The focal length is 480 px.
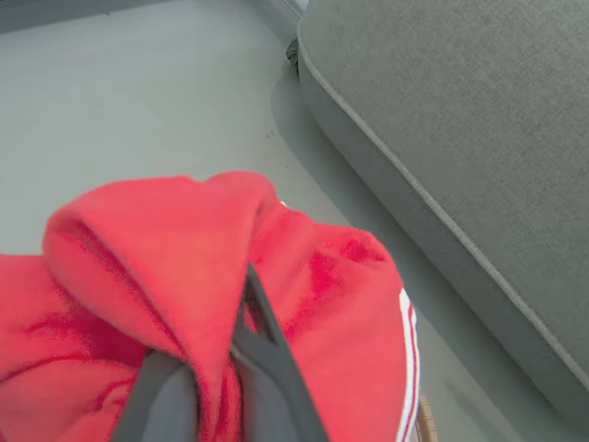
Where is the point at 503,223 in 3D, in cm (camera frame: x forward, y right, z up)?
(41.0, 16.3, -0.3)

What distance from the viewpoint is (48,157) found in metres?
0.47

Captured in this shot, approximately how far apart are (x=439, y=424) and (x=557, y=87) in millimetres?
308

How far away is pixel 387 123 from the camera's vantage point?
0.46 meters

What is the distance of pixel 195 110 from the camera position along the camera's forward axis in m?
0.57

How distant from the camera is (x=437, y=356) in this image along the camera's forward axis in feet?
1.67

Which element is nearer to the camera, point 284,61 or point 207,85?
point 207,85

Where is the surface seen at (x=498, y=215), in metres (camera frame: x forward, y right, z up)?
(0.411, 0.160, 0.004)

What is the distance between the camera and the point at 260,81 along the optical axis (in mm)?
635

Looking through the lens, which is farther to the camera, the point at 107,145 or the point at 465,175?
the point at 107,145

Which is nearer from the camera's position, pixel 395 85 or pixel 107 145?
pixel 395 85

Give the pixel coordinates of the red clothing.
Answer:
[166,254]

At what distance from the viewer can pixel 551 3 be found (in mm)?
342

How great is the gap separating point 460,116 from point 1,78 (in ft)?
1.56

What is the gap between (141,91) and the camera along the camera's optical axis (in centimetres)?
55.7

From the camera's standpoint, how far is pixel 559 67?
1.135ft

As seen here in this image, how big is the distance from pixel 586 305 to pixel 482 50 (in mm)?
203

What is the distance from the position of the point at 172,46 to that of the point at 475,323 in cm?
49.5
